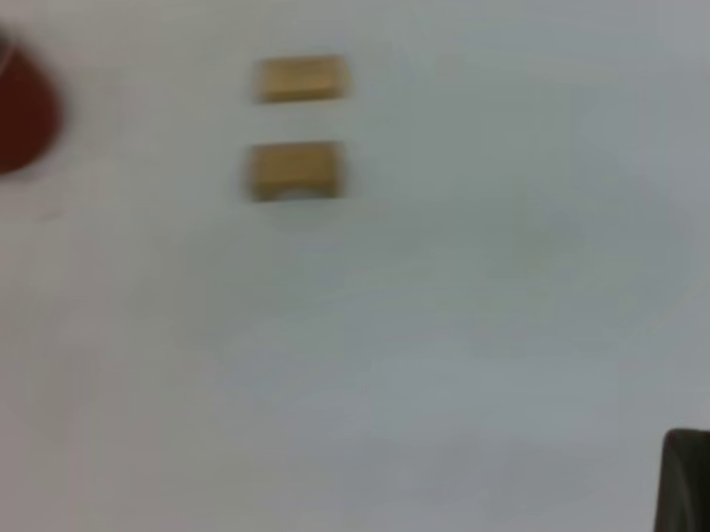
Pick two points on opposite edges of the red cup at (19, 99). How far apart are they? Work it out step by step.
Real span ≈ 8.9 cm
Edges: (19, 45), (19, 169)
Span in the image = 169 − 45 = 124 px
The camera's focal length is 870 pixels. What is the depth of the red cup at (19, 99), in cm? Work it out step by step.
Distance from the camera = focal length × real span ÷ span in the image = 870 × 8.9 ÷ 124 = 62.4 cm
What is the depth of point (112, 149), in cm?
63.5
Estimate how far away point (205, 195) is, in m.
0.617
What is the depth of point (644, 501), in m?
0.520
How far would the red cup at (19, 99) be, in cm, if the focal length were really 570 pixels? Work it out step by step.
Distance from the camera = focal length × real span ÷ span in the image = 570 × 8.9 ÷ 124 = 40.9 cm
